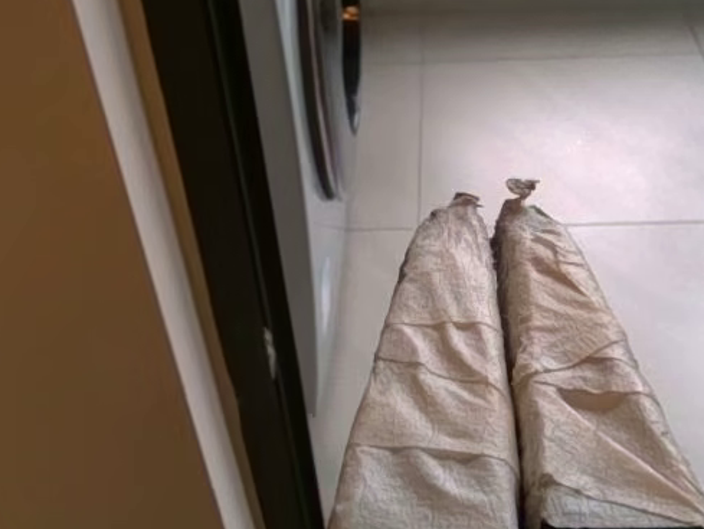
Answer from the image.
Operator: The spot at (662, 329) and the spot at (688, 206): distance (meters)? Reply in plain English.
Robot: The Euclidean distance from the spot at (662, 329) to the spot at (688, 206) measures 0.31m.
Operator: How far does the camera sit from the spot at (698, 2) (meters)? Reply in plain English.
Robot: The picture puts the spot at (698, 2) at a depth of 2.15m.
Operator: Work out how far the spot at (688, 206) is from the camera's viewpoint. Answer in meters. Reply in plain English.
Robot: By my estimate, the spot at (688, 206) is 1.58m from the camera.
